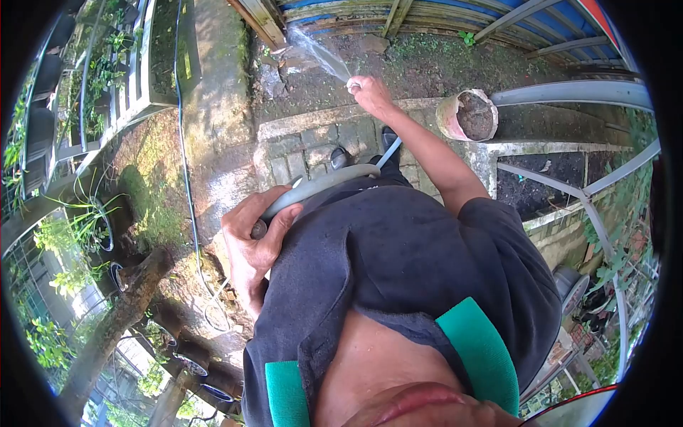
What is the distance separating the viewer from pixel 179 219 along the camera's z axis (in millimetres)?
1375

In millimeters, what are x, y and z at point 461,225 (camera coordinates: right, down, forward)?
(128, 16, 193)

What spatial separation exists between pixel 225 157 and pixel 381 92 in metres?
1.182

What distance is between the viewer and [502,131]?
1.129 metres

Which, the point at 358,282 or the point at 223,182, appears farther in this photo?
the point at 223,182

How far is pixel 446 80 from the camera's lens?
108.4 centimetres

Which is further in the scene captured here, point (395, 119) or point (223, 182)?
point (223, 182)

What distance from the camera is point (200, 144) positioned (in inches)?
46.31

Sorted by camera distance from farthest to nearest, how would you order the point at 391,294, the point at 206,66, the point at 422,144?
the point at 206,66
the point at 422,144
the point at 391,294

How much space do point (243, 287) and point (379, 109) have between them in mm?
392

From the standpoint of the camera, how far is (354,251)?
0.203 m

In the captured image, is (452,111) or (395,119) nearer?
(395,119)

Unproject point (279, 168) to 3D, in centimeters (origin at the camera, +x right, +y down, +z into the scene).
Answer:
(-32.0, -24.4, 125.1)

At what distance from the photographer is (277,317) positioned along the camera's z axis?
20.4 cm

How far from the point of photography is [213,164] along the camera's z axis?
127.2 cm

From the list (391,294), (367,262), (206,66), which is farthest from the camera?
(206,66)

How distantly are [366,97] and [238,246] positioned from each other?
1.200 ft

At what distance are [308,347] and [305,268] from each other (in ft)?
0.306

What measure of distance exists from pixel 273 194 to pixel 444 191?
0.281 m

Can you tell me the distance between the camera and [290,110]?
1163 millimetres

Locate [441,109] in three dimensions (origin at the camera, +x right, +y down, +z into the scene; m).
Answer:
(0.599, -0.555, 1.011)

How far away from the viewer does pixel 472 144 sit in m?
1.077

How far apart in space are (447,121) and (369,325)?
1.154 meters
